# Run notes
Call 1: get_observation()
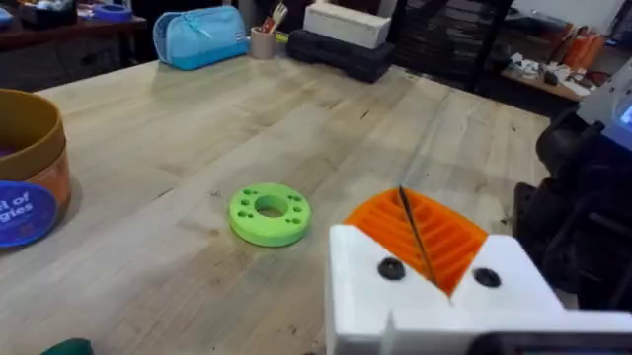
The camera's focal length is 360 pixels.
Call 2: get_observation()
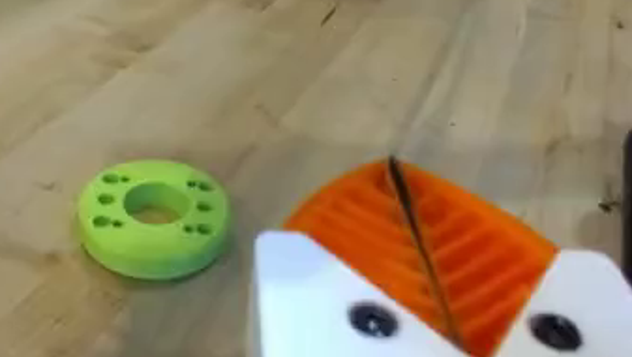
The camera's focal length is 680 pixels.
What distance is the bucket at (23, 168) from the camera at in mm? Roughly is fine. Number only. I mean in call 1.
297
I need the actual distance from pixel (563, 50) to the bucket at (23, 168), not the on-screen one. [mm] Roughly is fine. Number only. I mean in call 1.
2018
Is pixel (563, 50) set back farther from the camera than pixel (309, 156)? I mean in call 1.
Yes.
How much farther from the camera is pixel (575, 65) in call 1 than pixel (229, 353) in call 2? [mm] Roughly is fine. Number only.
1297
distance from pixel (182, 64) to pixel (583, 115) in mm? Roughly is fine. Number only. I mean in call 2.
341
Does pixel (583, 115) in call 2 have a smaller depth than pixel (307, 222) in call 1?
No.
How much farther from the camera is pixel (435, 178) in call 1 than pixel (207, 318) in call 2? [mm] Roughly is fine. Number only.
179
